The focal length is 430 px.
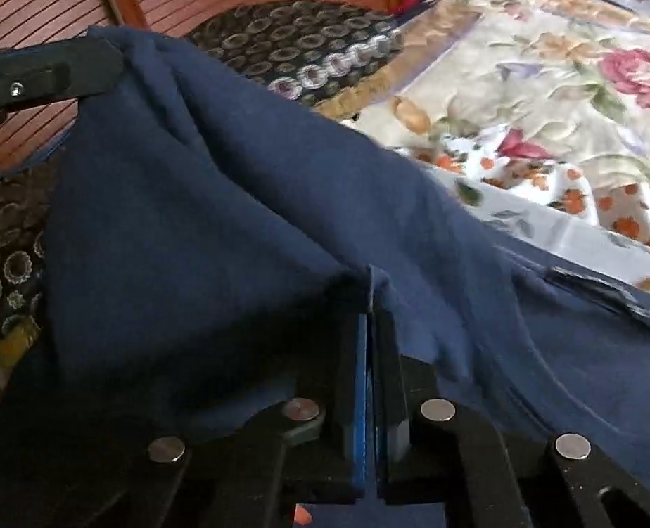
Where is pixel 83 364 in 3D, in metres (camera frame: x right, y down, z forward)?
(-0.078, 0.034, 0.123)

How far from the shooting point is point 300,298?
0.12 meters

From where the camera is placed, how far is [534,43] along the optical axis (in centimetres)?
70.1

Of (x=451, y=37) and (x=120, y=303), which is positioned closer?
(x=120, y=303)

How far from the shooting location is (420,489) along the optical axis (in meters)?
0.07

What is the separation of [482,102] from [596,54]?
12.34 inches

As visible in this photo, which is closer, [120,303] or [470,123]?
[120,303]

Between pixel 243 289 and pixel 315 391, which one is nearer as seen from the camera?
pixel 315 391

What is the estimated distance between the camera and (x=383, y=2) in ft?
3.21

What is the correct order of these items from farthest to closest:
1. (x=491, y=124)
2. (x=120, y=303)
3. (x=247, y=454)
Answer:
(x=491, y=124)
(x=120, y=303)
(x=247, y=454)

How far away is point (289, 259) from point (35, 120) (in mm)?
689

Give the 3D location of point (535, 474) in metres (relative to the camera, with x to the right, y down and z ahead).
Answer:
(0.035, 0.038, 0.064)

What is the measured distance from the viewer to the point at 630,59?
0.62 metres

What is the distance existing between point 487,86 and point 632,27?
0.50 m

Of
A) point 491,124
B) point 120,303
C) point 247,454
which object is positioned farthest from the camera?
point 491,124

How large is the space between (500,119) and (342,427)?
610mm

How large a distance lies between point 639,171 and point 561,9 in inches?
24.09

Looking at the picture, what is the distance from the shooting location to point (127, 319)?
12.1 cm

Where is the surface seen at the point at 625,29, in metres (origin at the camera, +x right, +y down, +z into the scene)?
(0.671, -0.517, 0.712)

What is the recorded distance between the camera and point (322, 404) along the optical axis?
80 mm

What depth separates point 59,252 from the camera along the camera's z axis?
11.9 centimetres

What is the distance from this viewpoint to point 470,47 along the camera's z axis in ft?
2.38
